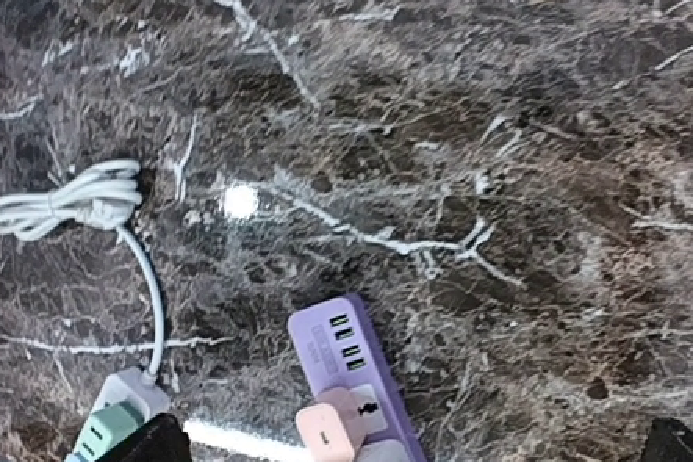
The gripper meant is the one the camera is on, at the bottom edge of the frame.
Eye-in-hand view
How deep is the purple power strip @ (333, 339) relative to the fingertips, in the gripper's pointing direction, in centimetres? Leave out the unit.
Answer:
20.2
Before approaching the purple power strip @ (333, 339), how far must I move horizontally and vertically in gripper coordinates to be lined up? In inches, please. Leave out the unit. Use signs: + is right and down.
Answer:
[-2.2, 6.0]
